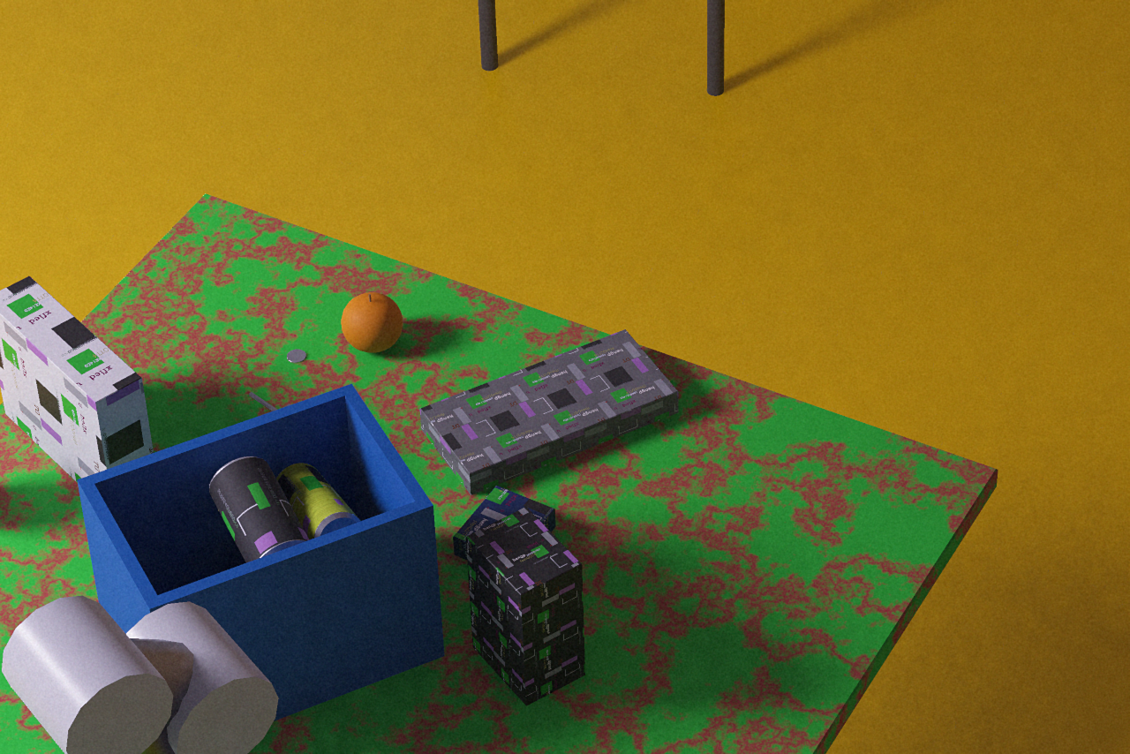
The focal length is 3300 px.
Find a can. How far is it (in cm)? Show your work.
Location: (314, 501)
Endpoints: (294, 510), (333, 489)
Span in the image = √((333 - 294)² + (510 - 489)²) = 44 px
Real span ≈ 4.4 cm
Depth = focal length · real span / span in the image = 3300 · 4.4 / 44 = 330.0 cm
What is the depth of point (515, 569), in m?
3.266
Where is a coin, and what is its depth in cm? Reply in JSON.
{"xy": [296, 356], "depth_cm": 374.6}
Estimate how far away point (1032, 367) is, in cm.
490.0
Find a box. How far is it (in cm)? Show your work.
Location: (526, 605)
Endpoints: (520, 509), (533, 702)
Span in the image = √((533 - 520)² + (702 - 509)²) = 193 px
Real span ≈ 19.9 cm
Depth = focal length · real span / span in the image = 3300 · 19.9 / 193 = 340.3 cm
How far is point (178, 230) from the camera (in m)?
3.917
